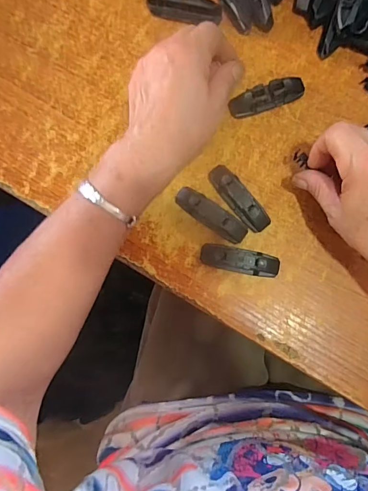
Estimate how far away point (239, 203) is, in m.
0.35
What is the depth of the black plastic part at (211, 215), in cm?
36.0
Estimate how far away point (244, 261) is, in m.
0.35
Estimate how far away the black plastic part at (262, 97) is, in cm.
36.9
